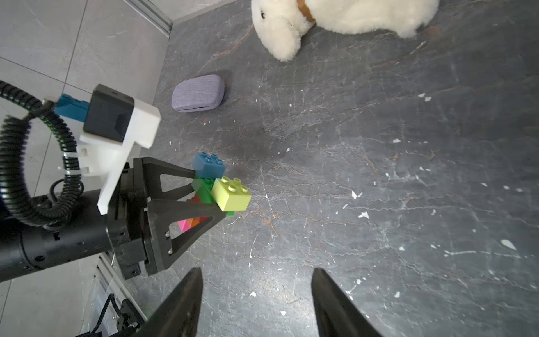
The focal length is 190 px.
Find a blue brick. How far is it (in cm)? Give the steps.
Pixel: (208, 166)
Endpoints: (192, 163), (224, 170)
Size in the image = √((224 - 192)² + (170 - 163)²) = 33 px
Physical size ≈ 4.3 cm
Distance from the camera = focal length × physical size / size in the image = 190 × 4.3 / 33 = 24.8 cm
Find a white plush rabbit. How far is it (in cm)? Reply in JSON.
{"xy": [283, 19], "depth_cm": 26.2}
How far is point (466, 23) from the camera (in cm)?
20.5
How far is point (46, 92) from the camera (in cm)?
45.7
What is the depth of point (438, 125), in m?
0.205
